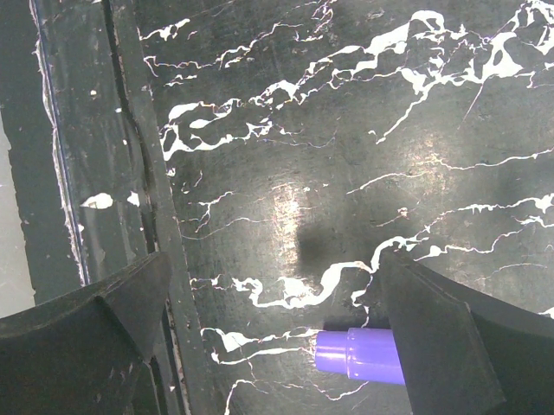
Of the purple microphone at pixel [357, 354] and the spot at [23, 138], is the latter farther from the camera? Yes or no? yes
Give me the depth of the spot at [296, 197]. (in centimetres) The spot at [296, 197] sits about 26.4cm away.
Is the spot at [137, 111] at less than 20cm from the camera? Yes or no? no
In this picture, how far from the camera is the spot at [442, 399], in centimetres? Estimated at 9.3cm.
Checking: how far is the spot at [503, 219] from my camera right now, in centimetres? Estimated at 23.0cm.
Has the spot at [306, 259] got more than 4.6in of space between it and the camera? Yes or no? yes
